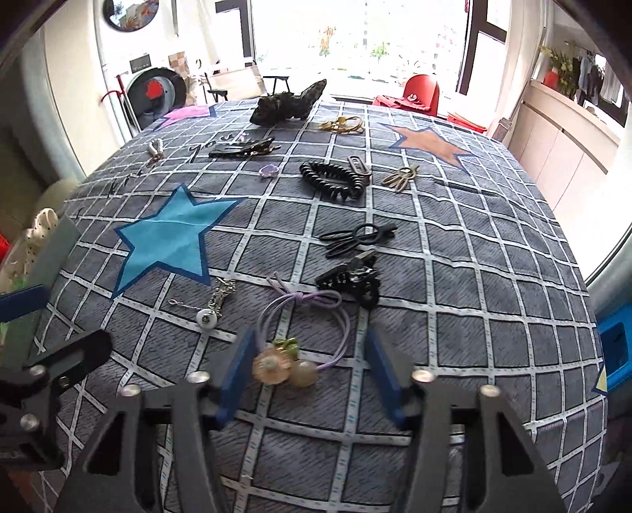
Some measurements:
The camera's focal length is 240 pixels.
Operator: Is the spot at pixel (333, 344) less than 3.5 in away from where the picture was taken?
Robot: No
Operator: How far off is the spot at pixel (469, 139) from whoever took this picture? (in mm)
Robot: 316 mm
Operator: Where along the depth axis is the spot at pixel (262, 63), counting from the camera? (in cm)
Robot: 145.6 cm
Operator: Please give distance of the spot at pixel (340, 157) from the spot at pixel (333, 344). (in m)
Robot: 0.197 m
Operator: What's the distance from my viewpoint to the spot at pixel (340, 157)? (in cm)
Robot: 23.7 cm
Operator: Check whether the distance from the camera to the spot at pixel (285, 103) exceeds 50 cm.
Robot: No
